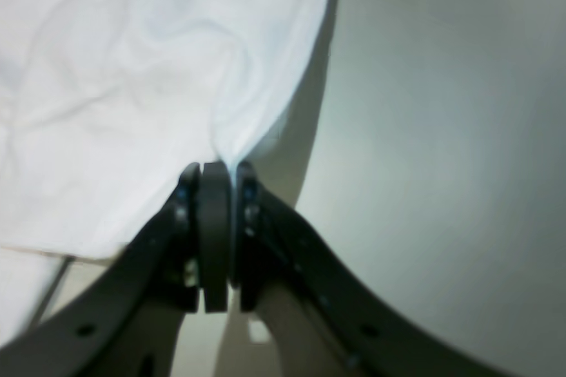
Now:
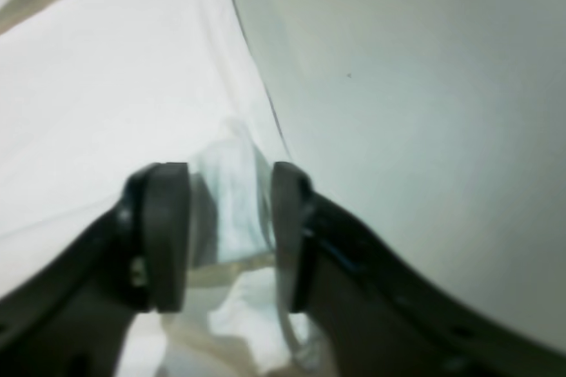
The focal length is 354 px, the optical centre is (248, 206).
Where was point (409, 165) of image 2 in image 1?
[547, 74]
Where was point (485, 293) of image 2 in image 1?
out of view
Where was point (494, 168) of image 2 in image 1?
out of view
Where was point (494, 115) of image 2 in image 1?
out of view
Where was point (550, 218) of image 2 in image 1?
out of view
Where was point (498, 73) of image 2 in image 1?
out of view
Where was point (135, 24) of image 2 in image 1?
out of view
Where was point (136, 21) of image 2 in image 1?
out of view
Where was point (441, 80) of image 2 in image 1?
out of view
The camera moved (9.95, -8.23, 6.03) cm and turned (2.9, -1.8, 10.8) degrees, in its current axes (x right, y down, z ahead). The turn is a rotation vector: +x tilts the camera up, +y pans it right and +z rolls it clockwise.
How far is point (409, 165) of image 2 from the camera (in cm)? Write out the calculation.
Same point in image 1: (547, 74)
Lens distortion: small
Without the rotation = (547, 74) rotated by (-2.9, 1.8, -10.8) degrees = (531, 36)
Parallax in y = 36 - 165 = -129 px
Pixels from centre = 36 - 206 = -170 px
Depth = (focal length * move down - pixels from centre * move ahead) / parallax = (354 * (-8.23) - (-170) * 6.03) / (-129) = (-2913.42 - (-1025.1)) / (-129) = -1888.32 / (-129) = 14.6 cm
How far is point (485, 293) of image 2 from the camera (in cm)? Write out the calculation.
Same point in image 1: out of view, so can't triangulate
Depth ≈ 13.3 cm
